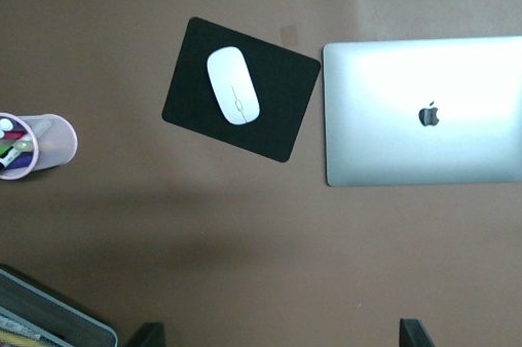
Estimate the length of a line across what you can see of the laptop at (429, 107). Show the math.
True size ≈ 20.9 cm
Endpoints: (428, 40), (432, 183)
Size in pixels = √((432 - 428)² + (183 - 40)²) = 143 px
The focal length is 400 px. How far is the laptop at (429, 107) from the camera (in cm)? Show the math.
Distance = focal length · true size / size in pixels = 400 · 20.9 / 143 = 58.5 cm
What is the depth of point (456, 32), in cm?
57.0
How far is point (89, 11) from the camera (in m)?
0.59
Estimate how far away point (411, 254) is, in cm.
63.0
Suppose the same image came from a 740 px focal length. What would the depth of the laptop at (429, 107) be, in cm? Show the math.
Distance = focal length · true size / size in pixels = 740 · 20.9 / 143 = 108.2 cm
